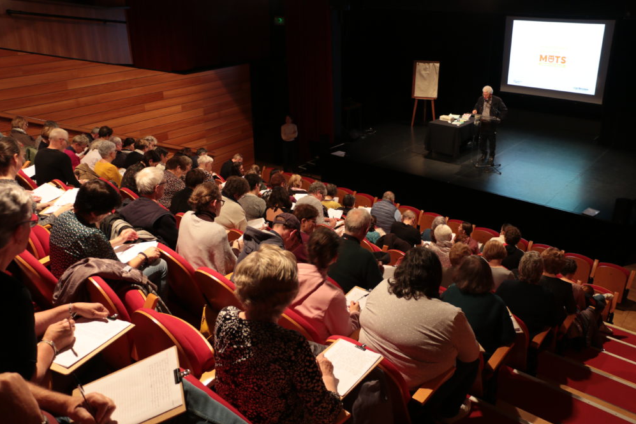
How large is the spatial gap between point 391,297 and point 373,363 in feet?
1.31

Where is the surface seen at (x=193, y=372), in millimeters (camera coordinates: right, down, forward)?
(-499, 645, 2073)

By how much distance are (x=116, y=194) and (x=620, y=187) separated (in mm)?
7540

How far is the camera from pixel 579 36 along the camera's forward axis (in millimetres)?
9130

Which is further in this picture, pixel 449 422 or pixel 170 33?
pixel 170 33

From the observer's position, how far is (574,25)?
9.12 meters

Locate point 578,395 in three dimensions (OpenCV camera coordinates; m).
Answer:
(1.61, 1.13, 3.18)

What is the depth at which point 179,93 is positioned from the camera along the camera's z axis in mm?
9143

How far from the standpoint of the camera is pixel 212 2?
377 inches

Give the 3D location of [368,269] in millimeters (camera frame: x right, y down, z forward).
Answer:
(315, 359, 3225)

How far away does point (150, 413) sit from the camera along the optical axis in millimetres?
1503

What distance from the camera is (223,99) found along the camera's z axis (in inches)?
387

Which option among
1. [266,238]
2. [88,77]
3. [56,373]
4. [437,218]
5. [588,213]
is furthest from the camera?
[88,77]

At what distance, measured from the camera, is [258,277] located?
163cm

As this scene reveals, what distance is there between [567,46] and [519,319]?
778cm

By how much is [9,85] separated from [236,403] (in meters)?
7.39

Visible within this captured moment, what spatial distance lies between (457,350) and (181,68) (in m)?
8.24

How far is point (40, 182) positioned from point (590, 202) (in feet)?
22.6

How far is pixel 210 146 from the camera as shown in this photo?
9758 mm

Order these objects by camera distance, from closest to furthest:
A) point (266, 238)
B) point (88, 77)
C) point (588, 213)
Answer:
point (266, 238)
point (588, 213)
point (88, 77)

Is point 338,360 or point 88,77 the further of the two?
point 88,77

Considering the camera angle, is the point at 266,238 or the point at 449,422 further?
the point at 266,238

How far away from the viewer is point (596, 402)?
3134mm
